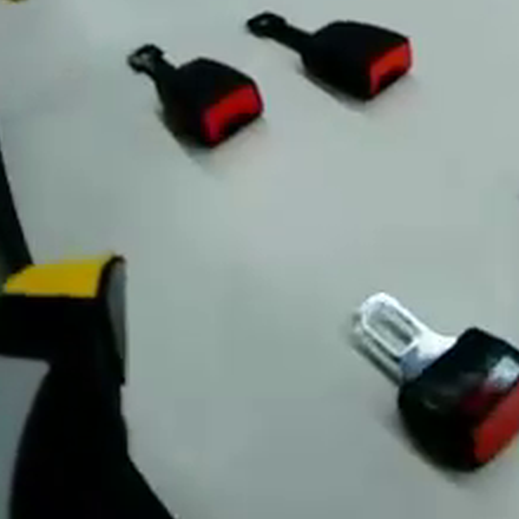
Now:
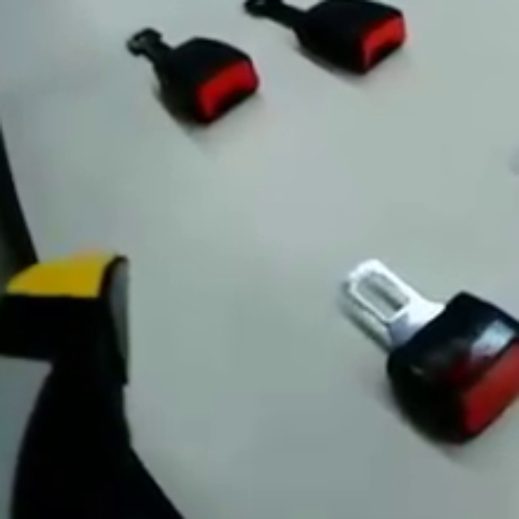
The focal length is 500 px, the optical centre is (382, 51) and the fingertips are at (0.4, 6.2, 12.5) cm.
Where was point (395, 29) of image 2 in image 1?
[401, 56]
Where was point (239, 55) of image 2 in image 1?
[244, 78]
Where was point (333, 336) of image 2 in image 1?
[344, 368]
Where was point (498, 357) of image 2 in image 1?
[508, 391]
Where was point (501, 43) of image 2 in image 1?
[506, 71]
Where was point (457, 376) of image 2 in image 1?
[467, 410]
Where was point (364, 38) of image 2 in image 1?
[371, 65]
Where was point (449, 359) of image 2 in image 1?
[460, 394]
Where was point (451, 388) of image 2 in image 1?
[462, 420]
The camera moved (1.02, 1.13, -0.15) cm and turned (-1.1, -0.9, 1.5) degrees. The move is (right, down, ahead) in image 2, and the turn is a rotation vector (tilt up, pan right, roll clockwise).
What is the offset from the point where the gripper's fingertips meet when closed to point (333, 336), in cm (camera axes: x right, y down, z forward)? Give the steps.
Match in image 1: (344, 368)
Lens distortion: large, but it mostly cancels out here
With the camera's turn undone = (344, 368) rotated by (1.1, 0.9, -1.5) degrees = (360, 355)
Disparity in x = 360 - 333 = 27 px
Pixels from centre = 360 - 382 = -22 px
Depth = (focal length × move right - pixels from centre × move ahead) / disparity = (500 × 1.02 - (-22) × (-0.15)) / 27 = (510 - 3.3) / 27 = 506.7 / 27 = 18.8 cm
Right of the camera ≈ -2.1 cm
Down from the camera ≈ 12.1 cm
From the fingertips = (right, down, depth) - fingertips = (-2.1, 12.1, 18.8) - (0.4, 6.2, 12.5) = (-2.5, 5.9, 6.3) cm
Would closing now pinch that exact spot? no
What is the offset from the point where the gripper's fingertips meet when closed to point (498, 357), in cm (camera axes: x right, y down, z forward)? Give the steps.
Match in image 1: (508, 391)
Lens distortion: too large to triangulate
Depth ≈ 15.1 cm
Right of the camera ≈ 4.2 cm
Down from the camera ≈ 10.9 cm
From the fingertips = (right, down, depth) - fingertips = (4.2, 10.9, 15.1) - (0.4, 6.2, 12.5) = (3.8, 4.7, 2.6) cm
Would closing now pinch that exact spot? no
